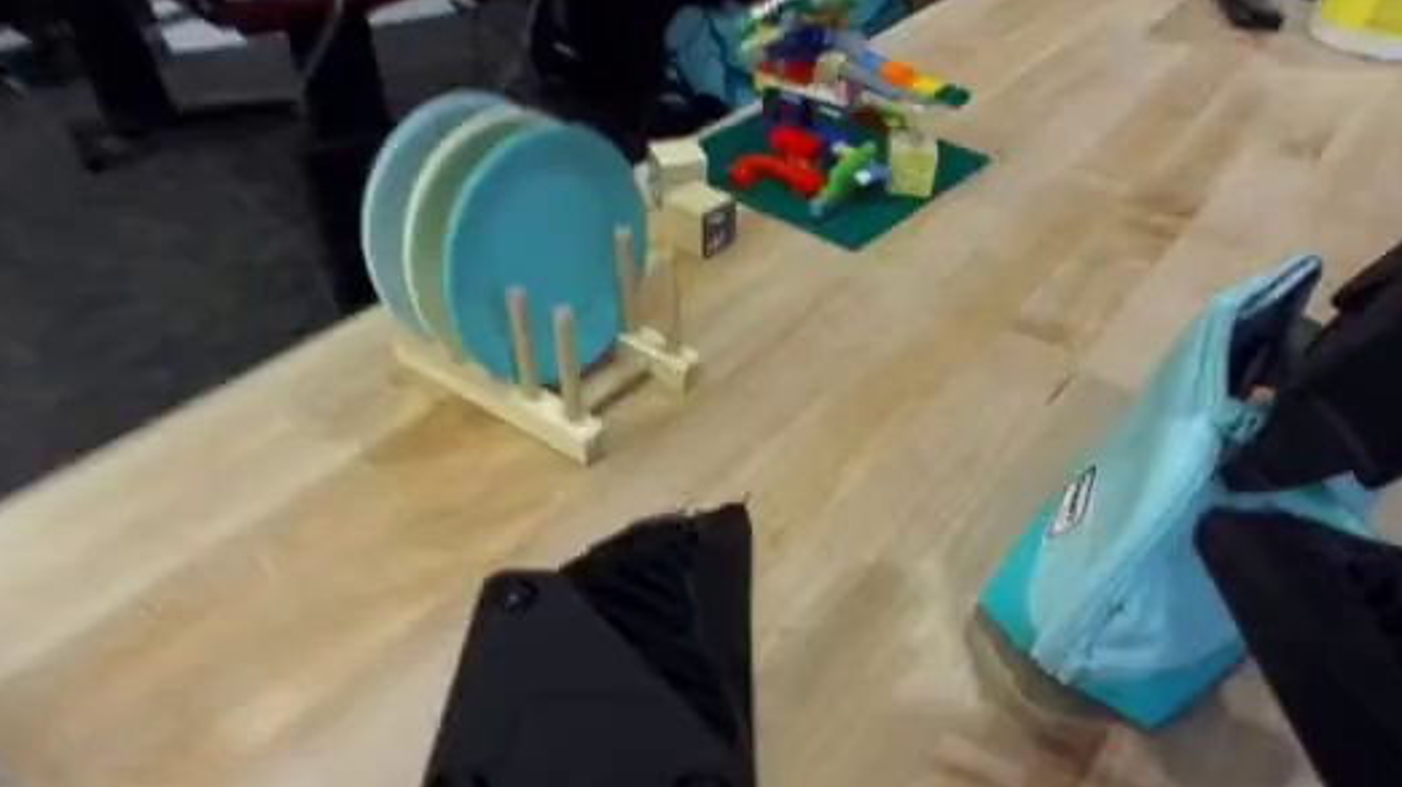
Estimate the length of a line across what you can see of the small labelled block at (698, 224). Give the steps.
Physical size ≈ 4.2 cm
Edges: (698, 183), (698, 256)
Size in pixels = 256 - 183 = 73 px
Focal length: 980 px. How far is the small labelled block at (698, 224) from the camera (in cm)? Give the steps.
Distance from the camera = focal length × physical size / size in pixels = 980 × 4.2 / 73 = 56.4 cm
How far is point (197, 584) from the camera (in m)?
0.369
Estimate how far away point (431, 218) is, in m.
0.389
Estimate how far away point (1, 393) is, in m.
1.738
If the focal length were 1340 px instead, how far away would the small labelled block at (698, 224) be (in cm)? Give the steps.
Distance from the camera = focal length × physical size / size in pixels = 1340 × 4.2 / 73 = 77.1 cm
